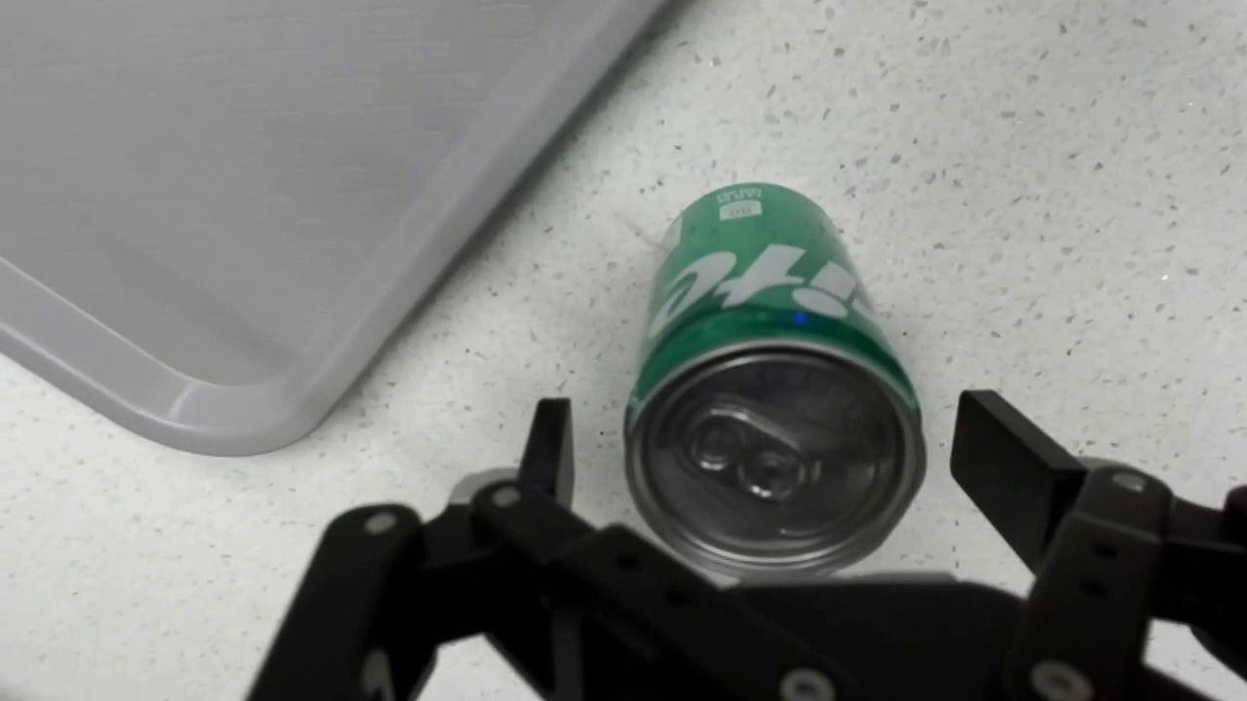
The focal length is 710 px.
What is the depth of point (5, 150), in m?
0.220
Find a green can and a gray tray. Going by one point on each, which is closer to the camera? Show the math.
Green can: at (776, 451), depth ≈ 13.5 cm
Gray tray: at (266, 149), depth ≈ 21.4 cm
Compare the depths: 13.5 < 21.4
Closer to the camera: green can
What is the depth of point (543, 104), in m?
0.186
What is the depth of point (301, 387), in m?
0.238
